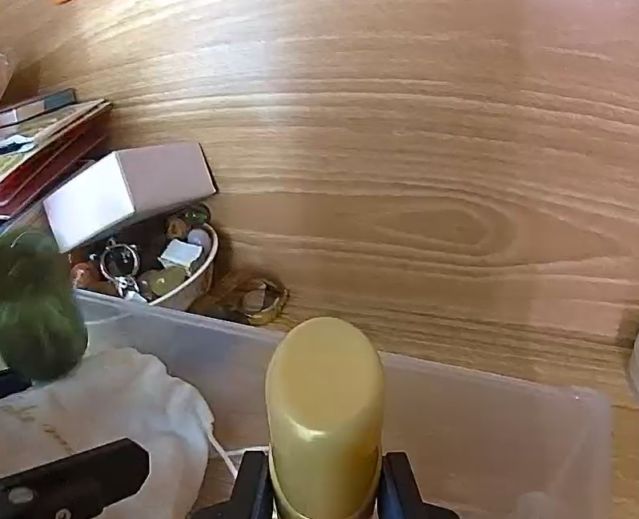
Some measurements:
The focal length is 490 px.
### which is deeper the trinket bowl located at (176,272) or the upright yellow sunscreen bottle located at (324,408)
The trinket bowl is the more distant one.

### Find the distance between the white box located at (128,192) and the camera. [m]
Estimated at 0.230 metres.

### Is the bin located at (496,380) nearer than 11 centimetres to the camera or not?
No

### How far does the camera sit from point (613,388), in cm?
23.0 centimetres, roughly.

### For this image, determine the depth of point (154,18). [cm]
Close to 25.2 centimetres.

